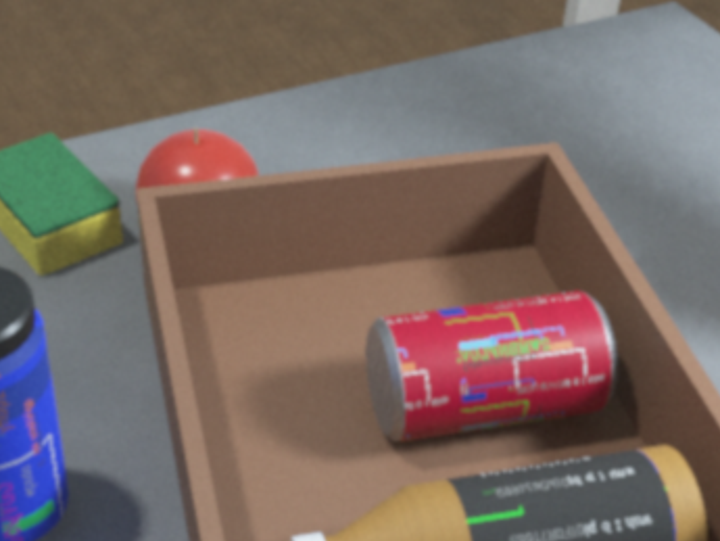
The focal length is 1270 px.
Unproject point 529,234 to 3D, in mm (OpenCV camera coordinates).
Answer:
(108, -23, 819)

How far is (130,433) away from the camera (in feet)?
2.255

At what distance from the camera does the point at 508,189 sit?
0.790 m

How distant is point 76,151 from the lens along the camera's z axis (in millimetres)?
888

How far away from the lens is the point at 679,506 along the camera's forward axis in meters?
0.593

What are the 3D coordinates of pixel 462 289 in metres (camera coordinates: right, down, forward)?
(0.063, 0.011, 0.788)

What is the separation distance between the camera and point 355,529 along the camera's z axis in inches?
22.96

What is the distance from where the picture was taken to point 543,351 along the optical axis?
0.662 meters

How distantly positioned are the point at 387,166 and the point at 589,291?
140 millimetres

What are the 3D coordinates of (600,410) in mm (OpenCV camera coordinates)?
(129, 75, 694)

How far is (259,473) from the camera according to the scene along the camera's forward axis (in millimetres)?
667

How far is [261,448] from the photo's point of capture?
2.231ft

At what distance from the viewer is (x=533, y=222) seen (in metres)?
0.813

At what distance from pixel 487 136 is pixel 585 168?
0.075 meters
